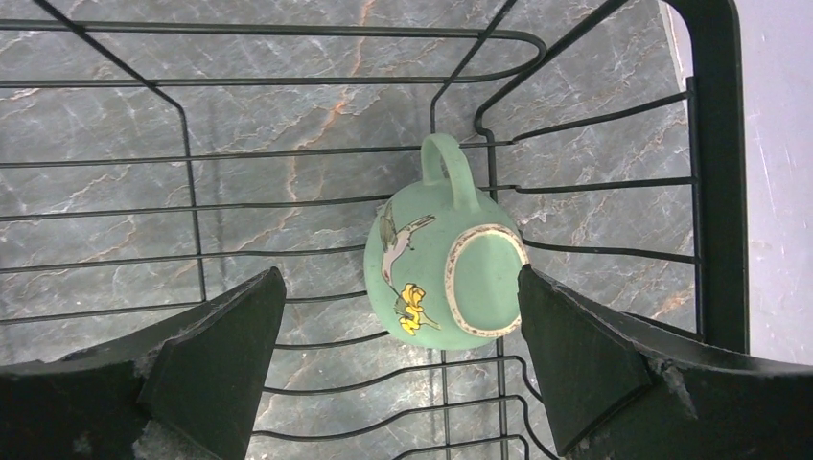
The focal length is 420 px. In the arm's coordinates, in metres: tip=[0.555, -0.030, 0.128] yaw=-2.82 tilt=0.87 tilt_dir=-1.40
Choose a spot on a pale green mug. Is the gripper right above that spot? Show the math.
Pale green mug: pixel (444, 251)
Going straight down, the gripper lands at: (382, 263)
Error right in the image ≈ 0.022 m
Error up in the image ≈ 0.007 m
Image right, in the arm's axes = (cos(yaw), sin(yaw)) = (cos(-2.82), sin(-2.82)) = (-0.949, -0.316)
Image up, in the arm's axes = (-sin(yaw), cos(yaw)) = (0.316, -0.949)
Move = error right · image right + error up · image up = 0.022 · (-0.949, -0.316) + 0.007 · (0.316, -0.949) = (-0.019, -0.014) m
Goal = tip + move = (0.555, -0.030) + (-0.019, -0.014) = (0.536, -0.044) m
Length of the move = √((-0.019)² + (-0.014)²) = 0.024 m
Lined up (within 0.02 m)? 0.024 ≥ 0.02, so no
